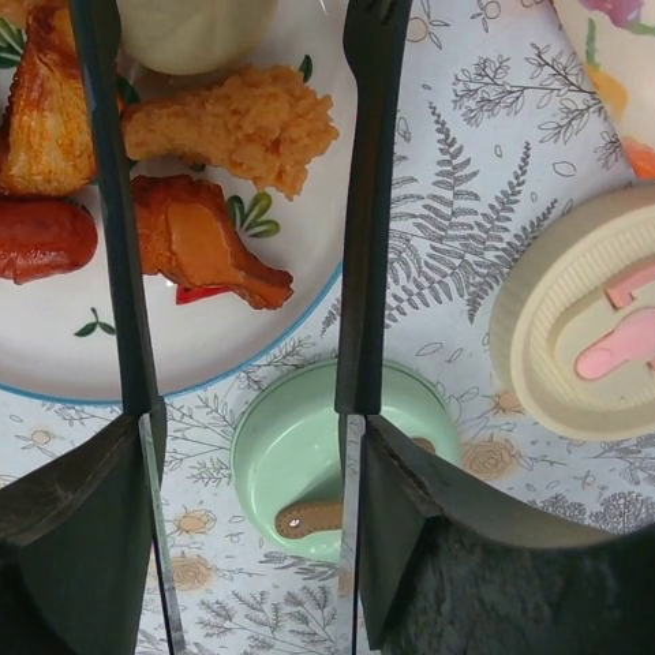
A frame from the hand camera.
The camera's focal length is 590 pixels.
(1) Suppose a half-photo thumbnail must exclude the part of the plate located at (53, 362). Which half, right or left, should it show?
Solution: Right.
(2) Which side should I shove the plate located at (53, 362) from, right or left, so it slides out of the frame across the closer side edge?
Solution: Right.
